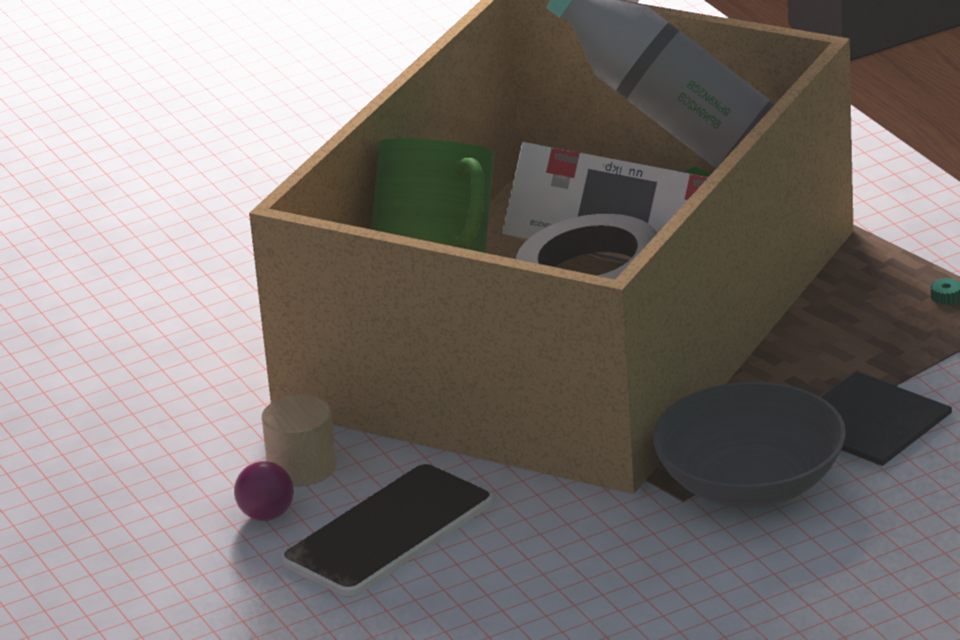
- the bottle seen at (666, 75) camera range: 2.9 meters
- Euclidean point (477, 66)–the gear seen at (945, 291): 0.4 meters
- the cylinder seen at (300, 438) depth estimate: 2.8 meters
